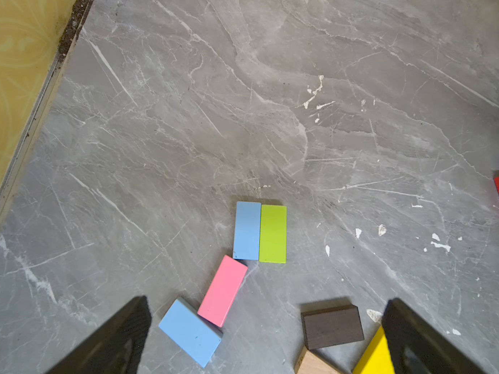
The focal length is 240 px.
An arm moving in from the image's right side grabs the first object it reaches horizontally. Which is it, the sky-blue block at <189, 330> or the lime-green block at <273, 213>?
the lime-green block
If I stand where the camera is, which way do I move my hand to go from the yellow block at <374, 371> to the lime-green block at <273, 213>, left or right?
left
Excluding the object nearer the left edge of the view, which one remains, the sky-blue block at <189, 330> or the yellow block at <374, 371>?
the yellow block
